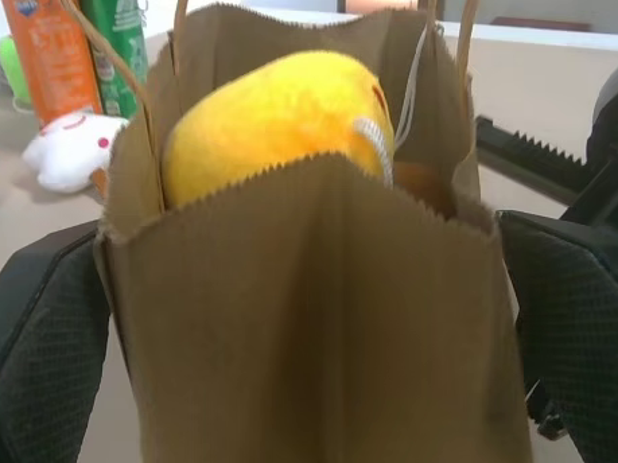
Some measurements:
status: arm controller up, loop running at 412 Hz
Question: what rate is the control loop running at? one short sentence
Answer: The control loop is running at 412 Hz.

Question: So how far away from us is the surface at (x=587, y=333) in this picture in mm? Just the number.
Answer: 75

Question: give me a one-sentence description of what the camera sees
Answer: An open brown paper bag with a yellow object inside stands between dark gripper fingers, with a white soft-looking item and orange and green containers behind it on the left.

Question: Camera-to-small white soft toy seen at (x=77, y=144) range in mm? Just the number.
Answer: 365

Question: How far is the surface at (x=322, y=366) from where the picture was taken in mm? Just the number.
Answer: 96

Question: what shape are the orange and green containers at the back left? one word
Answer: Cylindrical

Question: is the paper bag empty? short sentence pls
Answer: No, there is a yellow object inside it.

